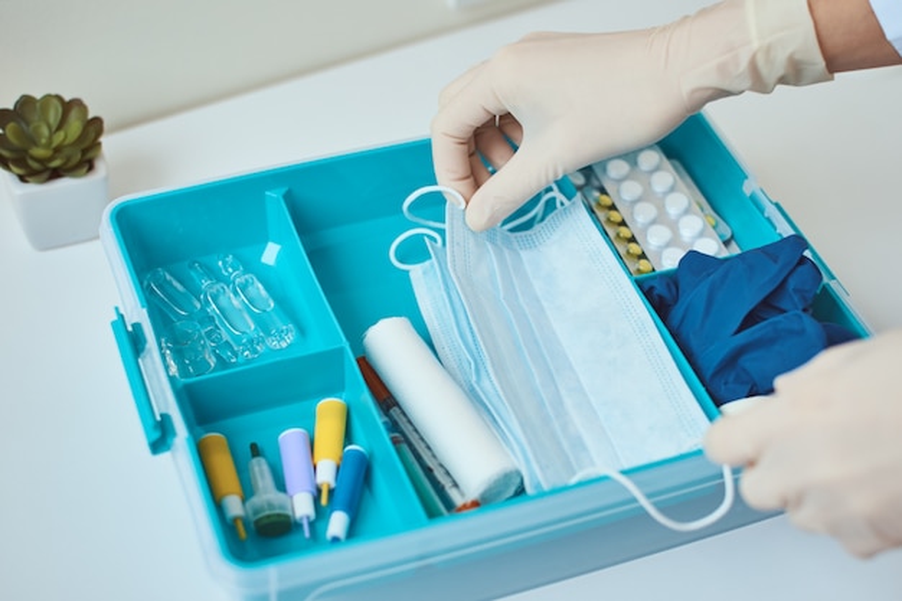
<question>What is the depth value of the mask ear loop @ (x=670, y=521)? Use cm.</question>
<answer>71.3cm.</answer>
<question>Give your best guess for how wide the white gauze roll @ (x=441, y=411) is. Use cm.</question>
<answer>2.6cm.</answer>
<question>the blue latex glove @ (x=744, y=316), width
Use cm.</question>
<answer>8.7cm.</answer>
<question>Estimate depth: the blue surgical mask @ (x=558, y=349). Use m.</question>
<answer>0.795m.</answer>
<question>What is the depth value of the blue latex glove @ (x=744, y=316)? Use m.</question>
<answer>0.763m.</answer>
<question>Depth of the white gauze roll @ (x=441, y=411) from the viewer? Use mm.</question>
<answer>755mm.</answer>
